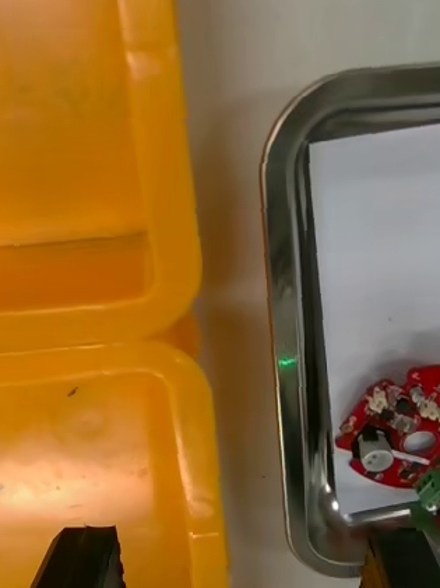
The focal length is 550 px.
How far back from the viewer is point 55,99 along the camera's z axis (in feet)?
0.74

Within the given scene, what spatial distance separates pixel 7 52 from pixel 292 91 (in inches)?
4.54

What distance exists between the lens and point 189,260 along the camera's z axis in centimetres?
18.3

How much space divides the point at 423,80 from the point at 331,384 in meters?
0.15

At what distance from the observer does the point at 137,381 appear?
0.28 meters

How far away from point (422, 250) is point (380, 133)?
60mm

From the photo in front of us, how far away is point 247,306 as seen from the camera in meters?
0.27

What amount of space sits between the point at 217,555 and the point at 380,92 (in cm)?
19.9

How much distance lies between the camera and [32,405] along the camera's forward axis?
0.910ft

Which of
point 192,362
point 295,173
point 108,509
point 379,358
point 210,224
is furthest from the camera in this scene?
point 108,509

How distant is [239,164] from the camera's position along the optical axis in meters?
0.24

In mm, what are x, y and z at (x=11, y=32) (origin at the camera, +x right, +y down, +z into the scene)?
(-81, -102, 214)

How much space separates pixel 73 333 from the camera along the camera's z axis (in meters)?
0.19

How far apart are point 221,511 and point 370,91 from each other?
0.18m

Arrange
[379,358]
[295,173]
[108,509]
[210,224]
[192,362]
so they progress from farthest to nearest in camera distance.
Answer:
[108,509] > [379,358] > [210,224] > [295,173] > [192,362]

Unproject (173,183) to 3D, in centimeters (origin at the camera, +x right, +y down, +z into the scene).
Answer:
(-1.4, -3.5, 17.4)

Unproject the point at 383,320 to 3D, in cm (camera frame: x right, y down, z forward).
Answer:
(8.1, 1.3, 26.8)

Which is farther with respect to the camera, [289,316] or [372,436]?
[372,436]

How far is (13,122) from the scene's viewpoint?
0.23 meters

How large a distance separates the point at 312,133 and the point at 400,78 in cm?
4.4

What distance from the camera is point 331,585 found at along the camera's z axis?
1.127ft

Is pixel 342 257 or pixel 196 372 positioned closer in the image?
pixel 196 372

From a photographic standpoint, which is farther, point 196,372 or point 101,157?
point 101,157
